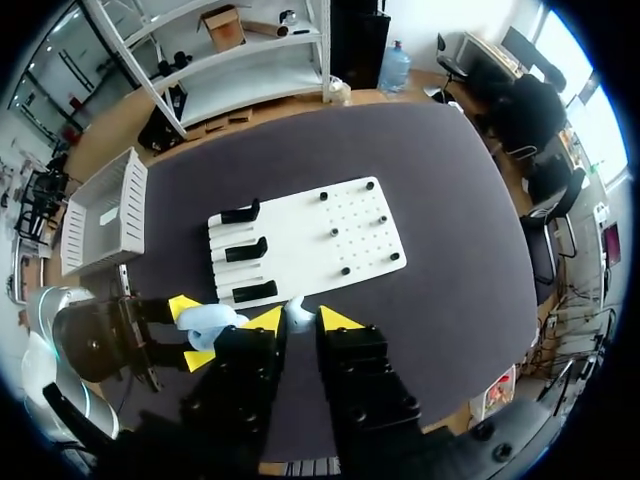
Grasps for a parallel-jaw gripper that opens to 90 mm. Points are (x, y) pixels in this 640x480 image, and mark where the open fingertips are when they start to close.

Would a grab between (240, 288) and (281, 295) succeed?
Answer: No

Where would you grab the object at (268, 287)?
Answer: [[255, 278], [261, 306]]

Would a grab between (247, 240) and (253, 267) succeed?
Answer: Yes

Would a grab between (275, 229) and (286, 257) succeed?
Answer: No

